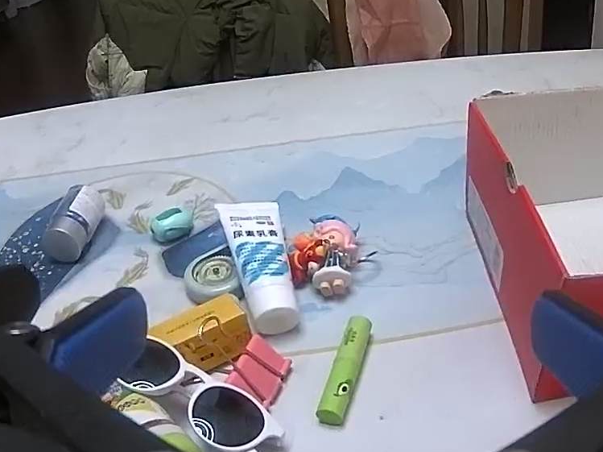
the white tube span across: 0.037 meters.
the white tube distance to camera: 0.456 meters.
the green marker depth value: 0.357 meters.
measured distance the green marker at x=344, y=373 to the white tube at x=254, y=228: 0.145 meters.
